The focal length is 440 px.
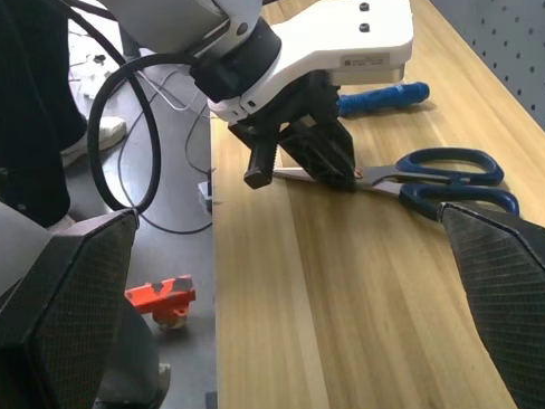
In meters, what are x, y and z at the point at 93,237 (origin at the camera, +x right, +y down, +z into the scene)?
(-0.033, 0.006, 0.080)

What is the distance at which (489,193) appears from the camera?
1.024 feet

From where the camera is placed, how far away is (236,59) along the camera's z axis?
23.5 centimetres

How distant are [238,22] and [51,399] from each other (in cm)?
20.0

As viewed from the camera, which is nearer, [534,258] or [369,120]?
[534,258]

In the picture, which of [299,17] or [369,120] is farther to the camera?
[369,120]

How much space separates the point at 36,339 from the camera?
0.195 feet

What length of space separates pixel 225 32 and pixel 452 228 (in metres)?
0.164

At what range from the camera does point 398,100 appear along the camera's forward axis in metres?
0.383

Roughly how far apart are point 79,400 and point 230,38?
0.195 meters

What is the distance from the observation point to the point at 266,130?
0.882ft

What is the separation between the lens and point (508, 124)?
0.393 metres

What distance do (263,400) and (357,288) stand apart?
0.085 m

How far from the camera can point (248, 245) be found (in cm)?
29.0

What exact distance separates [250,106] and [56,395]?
0.202 m

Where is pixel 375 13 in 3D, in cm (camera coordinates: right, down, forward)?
(5.6, -10.3, 23.6)

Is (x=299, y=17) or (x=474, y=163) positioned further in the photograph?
(x=474, y=163)

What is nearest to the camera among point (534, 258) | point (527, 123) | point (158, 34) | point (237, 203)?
point (534, 258)

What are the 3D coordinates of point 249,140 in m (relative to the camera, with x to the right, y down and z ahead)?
(-0.015, -0.041, 0.282)

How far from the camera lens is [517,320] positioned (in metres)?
0.077

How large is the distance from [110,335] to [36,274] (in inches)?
0.85

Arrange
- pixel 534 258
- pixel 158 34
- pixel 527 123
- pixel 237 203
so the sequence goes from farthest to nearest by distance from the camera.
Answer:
pixel 527 123
pixel 237 203
pixel 158 34
pixel 534 258

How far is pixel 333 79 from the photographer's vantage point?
0.248 m
